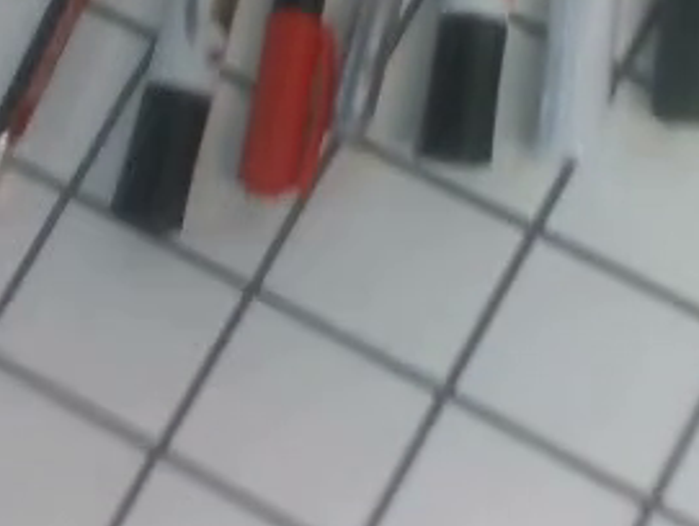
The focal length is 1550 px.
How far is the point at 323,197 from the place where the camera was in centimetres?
34.3

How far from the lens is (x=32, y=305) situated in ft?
1.164

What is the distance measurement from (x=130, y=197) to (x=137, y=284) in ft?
0.071

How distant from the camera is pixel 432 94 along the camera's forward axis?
33.0cm

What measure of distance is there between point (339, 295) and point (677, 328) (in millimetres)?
73

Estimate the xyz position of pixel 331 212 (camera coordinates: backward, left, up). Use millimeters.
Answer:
(-342, 4, 11)

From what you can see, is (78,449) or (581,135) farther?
(78,449)

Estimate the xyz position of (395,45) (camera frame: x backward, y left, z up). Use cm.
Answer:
(-34.5, -1.0, 4.9)

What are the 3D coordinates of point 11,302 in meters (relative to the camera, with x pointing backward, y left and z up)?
(-0.356, 0.074, -0.008)

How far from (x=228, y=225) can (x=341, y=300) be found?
0.102ft

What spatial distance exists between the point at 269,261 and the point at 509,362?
57 millimetres

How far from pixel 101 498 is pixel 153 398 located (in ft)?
0.077

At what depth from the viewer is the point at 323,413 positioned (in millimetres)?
335

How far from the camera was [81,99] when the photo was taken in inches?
14.20

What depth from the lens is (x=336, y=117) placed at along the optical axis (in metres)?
0.338

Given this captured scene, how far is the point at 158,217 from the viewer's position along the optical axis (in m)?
0.338

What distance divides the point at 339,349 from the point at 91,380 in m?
0.055

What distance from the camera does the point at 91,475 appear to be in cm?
34.5

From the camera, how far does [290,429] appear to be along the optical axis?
0.336 metres

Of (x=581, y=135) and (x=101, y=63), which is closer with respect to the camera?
(x=581, y=135)
